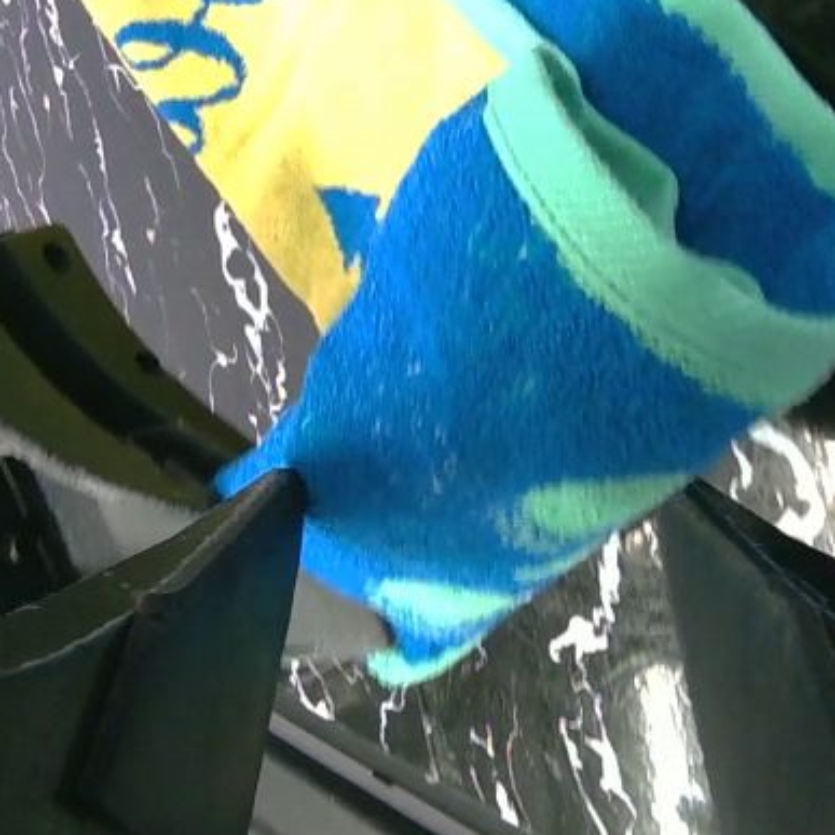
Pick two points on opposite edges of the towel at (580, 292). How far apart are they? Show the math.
Real span ~ 10.8 cm
Edges: (307, 521), (812, 99)
Apparent span = sqrt((812 - 307)**2 + (521 - 99)**2) = 658 px
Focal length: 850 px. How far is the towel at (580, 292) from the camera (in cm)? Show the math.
Depth = focal length * real span / apparent span = 850 * 10.8 / 658 = 14.0 cm
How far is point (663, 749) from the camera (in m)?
0.209
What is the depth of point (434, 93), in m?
0.189
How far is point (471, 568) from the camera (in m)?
0.139
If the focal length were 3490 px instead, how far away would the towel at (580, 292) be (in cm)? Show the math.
Depth = focal length * real span / apparent span = 3490 * 10.8 / 658 = 57.3 cm
